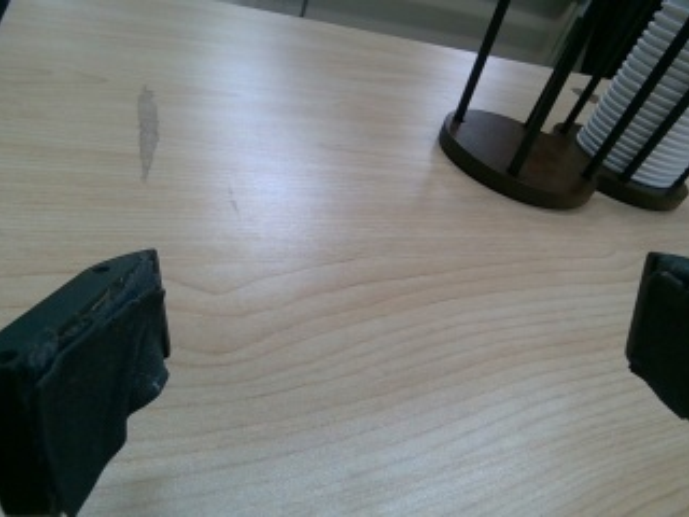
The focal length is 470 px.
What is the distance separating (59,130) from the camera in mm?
208

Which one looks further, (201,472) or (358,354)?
(358,354)

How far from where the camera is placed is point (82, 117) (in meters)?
0.22

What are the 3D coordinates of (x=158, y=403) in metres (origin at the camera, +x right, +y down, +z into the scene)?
(-0.050, 0.039, 0.127)

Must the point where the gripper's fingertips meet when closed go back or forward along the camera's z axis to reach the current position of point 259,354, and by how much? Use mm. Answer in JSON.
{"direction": "forward", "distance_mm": 36}

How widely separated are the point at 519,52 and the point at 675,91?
5.924ft

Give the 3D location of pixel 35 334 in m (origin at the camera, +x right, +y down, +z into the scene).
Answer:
(-0.039, 0.010, 0.058)

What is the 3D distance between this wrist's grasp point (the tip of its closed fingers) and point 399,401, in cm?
5.7

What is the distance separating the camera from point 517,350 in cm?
18.0

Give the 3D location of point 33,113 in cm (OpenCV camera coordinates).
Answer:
(-14.2, -6.6, 21.2)

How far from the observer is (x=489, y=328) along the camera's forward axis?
18.5cm

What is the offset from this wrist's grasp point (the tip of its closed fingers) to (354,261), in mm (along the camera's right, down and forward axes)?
(-7, -1, 83)

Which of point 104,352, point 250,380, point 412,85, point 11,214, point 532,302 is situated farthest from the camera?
point 412,85

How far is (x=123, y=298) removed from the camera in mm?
73

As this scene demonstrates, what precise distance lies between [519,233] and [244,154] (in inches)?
5.91

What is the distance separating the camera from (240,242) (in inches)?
7.27

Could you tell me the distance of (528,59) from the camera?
189.9cm

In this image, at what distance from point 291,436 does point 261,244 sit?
0.08 m

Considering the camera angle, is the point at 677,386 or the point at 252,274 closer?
the point at 677,386

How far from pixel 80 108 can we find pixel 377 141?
0.16 meters

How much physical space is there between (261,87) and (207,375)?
0.22 meters

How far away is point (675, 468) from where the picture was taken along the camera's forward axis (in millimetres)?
156

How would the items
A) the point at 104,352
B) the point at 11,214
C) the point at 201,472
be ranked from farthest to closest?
the point at 11,214, the point at 201,472, the point at 104,352

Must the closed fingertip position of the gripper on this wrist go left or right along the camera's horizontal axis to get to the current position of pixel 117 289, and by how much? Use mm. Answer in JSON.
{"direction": "left", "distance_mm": 46}

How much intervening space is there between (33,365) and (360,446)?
9.7cm

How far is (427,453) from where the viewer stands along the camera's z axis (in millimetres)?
136

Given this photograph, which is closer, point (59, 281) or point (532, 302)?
point (59, 281)
